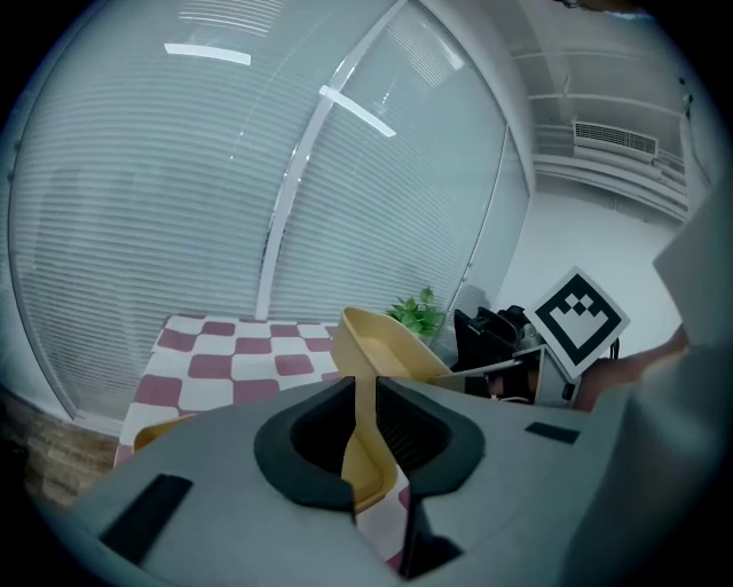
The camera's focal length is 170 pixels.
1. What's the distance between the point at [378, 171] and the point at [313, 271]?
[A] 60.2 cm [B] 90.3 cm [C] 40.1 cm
C
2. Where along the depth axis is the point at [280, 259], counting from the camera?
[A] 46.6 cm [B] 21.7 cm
A
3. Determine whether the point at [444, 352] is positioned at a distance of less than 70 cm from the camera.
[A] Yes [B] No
B
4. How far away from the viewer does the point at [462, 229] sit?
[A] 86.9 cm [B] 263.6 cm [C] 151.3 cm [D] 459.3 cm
A
